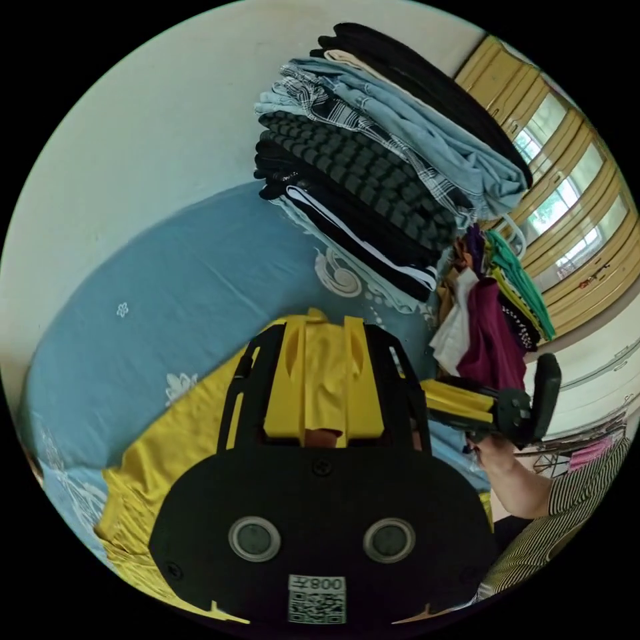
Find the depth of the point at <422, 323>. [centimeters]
Depth: 35.6 centimeters.
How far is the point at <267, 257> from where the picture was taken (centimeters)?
I'd estimate 30.3 centimeters.
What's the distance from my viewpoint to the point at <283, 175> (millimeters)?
288 millimeters or so.
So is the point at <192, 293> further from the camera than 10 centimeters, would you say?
yes
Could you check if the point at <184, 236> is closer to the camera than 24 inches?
yes
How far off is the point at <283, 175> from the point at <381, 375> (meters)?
About 0.385 meters.
